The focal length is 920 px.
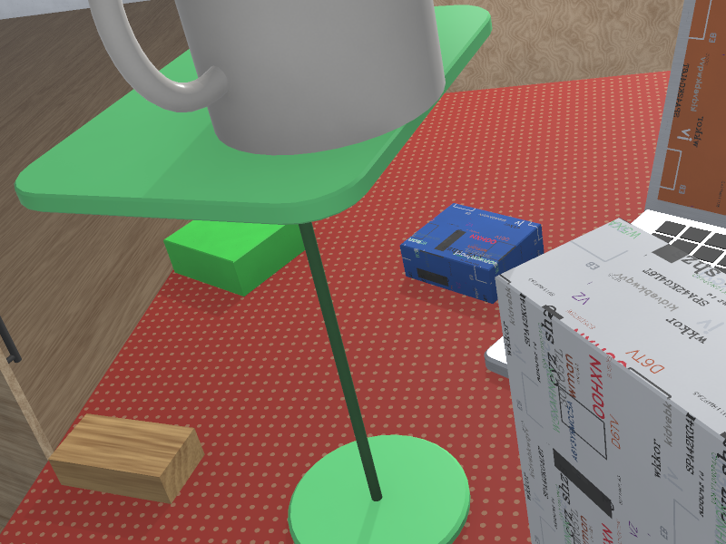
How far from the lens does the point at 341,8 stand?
0.296 m

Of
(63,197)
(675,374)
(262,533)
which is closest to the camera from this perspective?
(675,374)

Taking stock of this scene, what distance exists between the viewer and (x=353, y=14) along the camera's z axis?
0.298m

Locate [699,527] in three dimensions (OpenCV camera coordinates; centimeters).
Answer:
(10.0, 7.6, 27.3)

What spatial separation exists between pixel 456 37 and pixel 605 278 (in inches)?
5.30

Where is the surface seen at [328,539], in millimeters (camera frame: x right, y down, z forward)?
(-19, 145, 495)

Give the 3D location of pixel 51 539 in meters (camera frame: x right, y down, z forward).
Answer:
(-0.186, 0.160, 0.546)

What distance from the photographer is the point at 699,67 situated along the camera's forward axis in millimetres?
658

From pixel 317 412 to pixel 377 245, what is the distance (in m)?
0.202

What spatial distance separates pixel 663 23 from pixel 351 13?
79.1 centimetres

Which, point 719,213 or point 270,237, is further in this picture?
point 270,237

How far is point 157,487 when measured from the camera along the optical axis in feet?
1.793

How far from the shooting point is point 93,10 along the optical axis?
0.917 feet

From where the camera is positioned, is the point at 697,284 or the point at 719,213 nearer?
the point at 697,284

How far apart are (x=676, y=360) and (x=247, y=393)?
15.65 inches

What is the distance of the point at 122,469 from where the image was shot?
0.552 metres

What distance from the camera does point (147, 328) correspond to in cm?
71.9

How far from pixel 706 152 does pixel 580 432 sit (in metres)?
0.410

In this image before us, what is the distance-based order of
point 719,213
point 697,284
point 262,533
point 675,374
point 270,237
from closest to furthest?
point 675,374
point 697,284
point 262,533
point 719,213
point 270,237

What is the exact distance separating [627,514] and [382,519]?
210mm

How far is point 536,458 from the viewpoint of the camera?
36.2cm

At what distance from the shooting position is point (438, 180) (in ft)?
2.726
